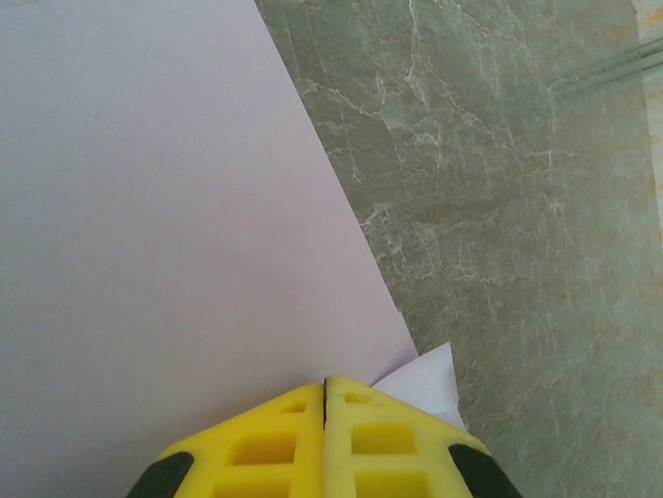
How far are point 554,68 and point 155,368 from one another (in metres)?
0.300

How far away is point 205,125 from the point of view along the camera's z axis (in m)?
0.088

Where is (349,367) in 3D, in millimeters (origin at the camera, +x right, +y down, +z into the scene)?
(6, 32, 109)

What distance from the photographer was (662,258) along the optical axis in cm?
46.8

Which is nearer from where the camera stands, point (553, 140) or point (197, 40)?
point (197, 40)

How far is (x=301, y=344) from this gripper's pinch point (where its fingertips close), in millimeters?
15

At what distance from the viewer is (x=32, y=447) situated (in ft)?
0.203

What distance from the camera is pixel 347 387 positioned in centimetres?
8.5

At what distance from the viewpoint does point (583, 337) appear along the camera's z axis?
0.246m

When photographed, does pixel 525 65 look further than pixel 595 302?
No

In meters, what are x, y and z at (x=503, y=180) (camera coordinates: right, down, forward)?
(0.084, -0.033, 0.191)

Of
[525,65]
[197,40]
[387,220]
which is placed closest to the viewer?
[197,40]

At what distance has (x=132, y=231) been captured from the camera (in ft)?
0.247

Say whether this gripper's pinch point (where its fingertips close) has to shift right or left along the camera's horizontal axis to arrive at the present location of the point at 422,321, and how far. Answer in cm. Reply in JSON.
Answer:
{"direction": "right", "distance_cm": 3.0}

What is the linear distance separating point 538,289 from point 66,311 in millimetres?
203

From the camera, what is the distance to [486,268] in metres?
0.169

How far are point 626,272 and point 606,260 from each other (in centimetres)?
5.8

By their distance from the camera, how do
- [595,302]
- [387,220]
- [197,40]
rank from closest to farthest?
[197,40] → [387,220] → [595,302]

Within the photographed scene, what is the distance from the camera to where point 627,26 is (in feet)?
1.569

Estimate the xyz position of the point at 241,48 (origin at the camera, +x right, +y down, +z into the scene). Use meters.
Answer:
(-0.020, -0.048, 0.097)

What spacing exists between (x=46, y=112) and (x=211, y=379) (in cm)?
5.7

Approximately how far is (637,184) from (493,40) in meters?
0.325

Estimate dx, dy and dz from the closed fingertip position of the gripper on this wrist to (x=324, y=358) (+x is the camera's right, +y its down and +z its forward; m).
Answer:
(-0.002, -0.007, 0.010)

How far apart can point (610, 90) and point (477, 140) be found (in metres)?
0.301

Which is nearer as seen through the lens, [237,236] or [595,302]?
[237,236]

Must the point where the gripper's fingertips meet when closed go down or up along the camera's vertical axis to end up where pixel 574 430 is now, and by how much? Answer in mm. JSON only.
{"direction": "down", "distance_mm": 62}

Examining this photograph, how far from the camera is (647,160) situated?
476 mm
